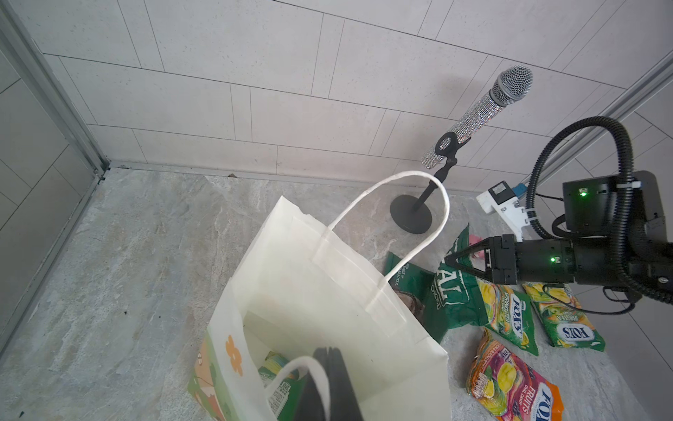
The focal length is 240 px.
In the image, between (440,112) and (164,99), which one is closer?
(164,99)

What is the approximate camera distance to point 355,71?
0.48m

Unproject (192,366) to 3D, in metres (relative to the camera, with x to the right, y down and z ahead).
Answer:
(-0.221, 0.224, 0.340)

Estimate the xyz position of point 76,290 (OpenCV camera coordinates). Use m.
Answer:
(-0.425, 0.121, 0.358)

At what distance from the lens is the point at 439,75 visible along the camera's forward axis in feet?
1.67

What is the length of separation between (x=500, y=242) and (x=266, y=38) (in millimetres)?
495

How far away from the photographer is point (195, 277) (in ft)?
1.36

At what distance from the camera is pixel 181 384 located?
324 millimetres

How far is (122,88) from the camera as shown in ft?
1.43

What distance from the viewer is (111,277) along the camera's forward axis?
1.252ft

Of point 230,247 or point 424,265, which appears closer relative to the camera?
point 230,247

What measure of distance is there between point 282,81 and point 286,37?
70mm

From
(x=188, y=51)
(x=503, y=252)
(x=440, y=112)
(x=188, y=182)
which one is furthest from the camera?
(x=440, y=112)

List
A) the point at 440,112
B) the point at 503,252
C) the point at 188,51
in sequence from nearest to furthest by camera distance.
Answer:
the point at 503,252 → the point at 188,51 → the point at 440,112

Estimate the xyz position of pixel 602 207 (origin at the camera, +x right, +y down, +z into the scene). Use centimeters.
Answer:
(32.2, -0.3, 30.3)

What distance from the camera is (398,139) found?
0.61 metres

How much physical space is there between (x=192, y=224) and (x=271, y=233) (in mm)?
373

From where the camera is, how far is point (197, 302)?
393mm

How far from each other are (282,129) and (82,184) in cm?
42.6

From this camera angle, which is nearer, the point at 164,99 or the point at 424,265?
the point at 164,99

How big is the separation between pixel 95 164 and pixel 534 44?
0.93 m

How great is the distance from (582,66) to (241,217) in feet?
2.59

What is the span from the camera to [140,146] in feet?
1.72
